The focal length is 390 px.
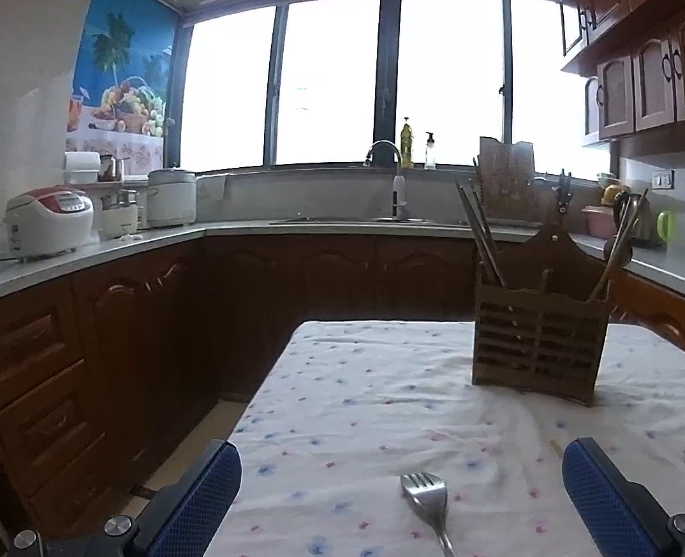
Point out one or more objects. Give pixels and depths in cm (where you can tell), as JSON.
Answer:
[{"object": "wooden utensil holder", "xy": [539, 339]}, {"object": "table", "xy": [370, 403], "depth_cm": 35.9}]

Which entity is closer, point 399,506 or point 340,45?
point 399,506

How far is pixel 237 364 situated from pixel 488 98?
5.270 feet

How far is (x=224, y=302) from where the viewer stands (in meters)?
1.539

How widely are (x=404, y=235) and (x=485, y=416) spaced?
3.390 feet

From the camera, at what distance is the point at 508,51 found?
1587mm

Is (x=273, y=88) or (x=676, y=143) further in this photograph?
(x=273, y=88)

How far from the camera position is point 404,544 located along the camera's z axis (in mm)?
187

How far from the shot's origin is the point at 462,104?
1718 mm

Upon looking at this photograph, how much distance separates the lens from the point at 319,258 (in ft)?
4.679

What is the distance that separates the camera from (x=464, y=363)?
1.446ft

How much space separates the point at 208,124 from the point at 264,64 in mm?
440

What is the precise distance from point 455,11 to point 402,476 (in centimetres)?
208.1

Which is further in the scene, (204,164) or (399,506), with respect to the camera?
(204,164)

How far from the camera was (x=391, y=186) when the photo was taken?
180.9 centimetres

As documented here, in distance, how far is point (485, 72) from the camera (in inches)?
65.17

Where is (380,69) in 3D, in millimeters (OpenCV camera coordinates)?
(153, -1032, 1811)

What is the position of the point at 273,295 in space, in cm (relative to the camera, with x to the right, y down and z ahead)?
(-25.4, 5.8, 149.2)
